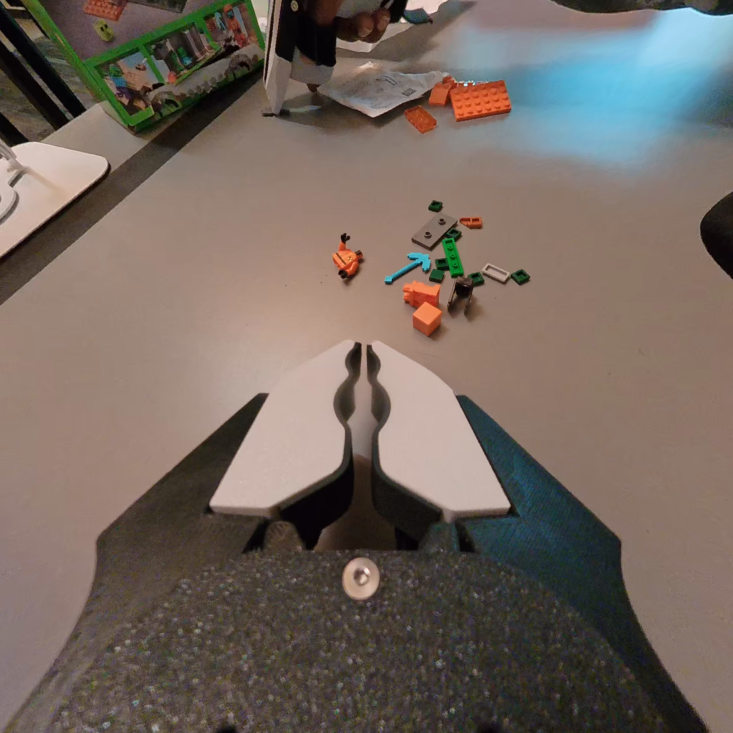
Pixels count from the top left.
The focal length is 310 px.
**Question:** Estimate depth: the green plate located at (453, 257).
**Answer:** about 20.4cm

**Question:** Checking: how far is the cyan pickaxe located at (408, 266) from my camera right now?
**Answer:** about 20.3cm

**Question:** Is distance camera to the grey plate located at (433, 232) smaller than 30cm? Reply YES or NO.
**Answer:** YES

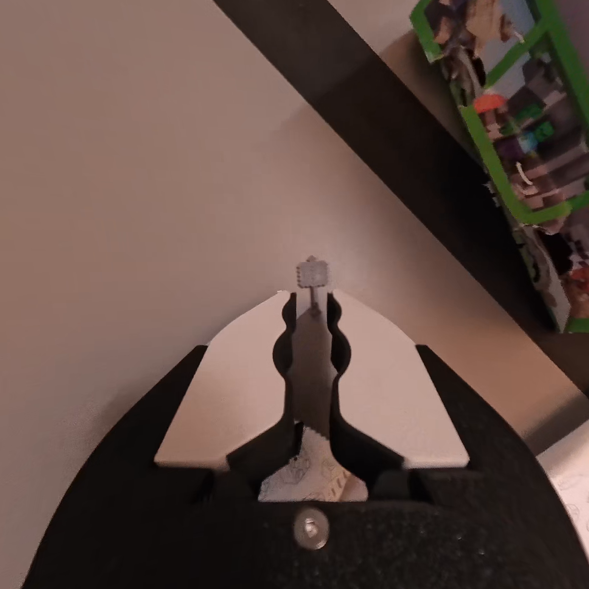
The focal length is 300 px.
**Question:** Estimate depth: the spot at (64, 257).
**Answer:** about 16.4cm

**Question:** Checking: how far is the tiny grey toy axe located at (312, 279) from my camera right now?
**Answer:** about 15.3cm

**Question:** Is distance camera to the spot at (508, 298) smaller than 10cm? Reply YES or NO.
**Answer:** NO

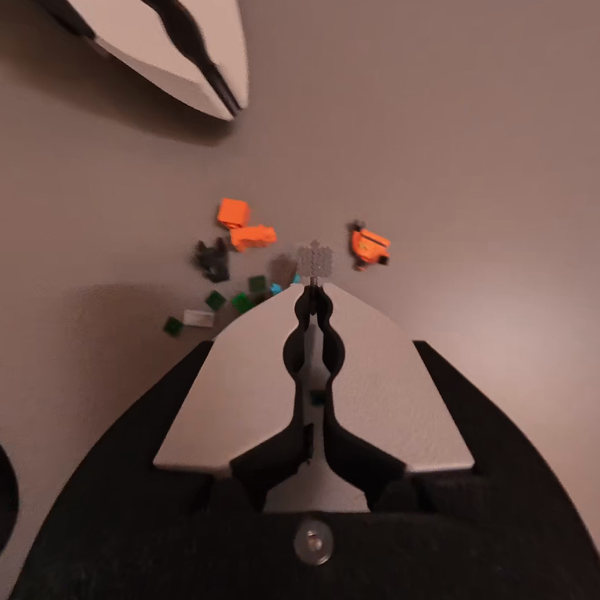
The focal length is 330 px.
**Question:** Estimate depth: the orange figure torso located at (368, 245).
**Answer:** about 17.0cm

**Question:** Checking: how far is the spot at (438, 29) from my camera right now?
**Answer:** about 18.6cm

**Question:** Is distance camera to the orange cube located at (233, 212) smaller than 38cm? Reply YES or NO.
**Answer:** YES

